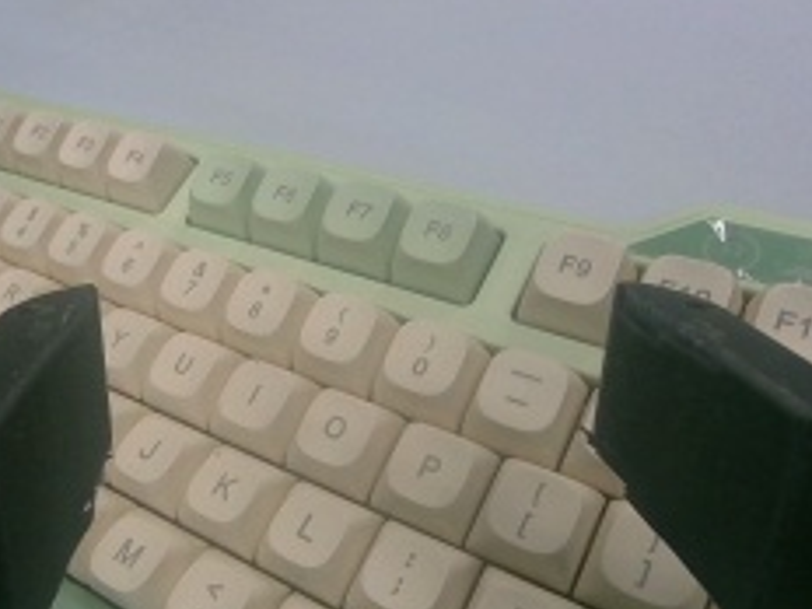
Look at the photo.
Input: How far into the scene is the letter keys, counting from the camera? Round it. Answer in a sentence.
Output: The distance from the camera to the letter keys is 0.14 metres.
